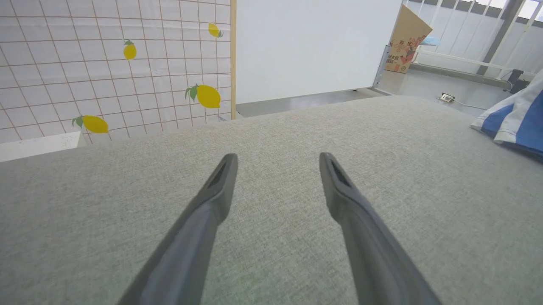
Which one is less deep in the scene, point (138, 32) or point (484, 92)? Point (138, 32) is closest.
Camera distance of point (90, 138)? Point (90, 138) sits about 0.587 meters away.
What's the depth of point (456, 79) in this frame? About 2.452 meters.
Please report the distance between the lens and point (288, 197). About 0.149 meters from the camera.
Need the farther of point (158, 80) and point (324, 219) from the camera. Point (158, 80), by depth.
